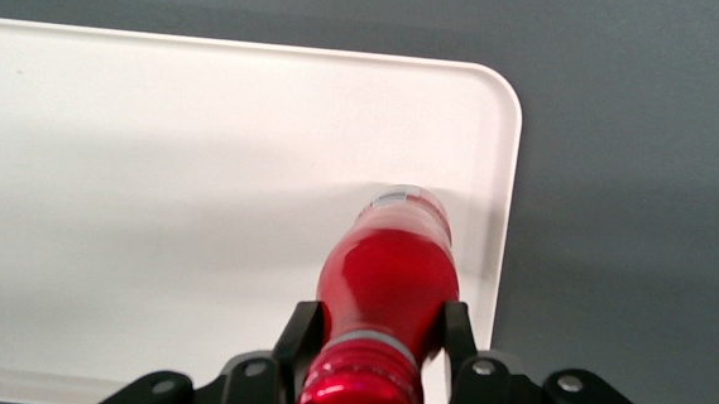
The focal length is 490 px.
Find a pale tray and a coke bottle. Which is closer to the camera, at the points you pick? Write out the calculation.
Pale tray: at (185, 186), depth ≈ 32.4 cm
Coke bottle: at (384, 274), depth ≈ 15.5 cm
Comparison: 15.5 < 32.4
Closer to the camera: coke bottle
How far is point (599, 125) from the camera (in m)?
0.311
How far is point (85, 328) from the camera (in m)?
0.346
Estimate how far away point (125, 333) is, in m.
0.346
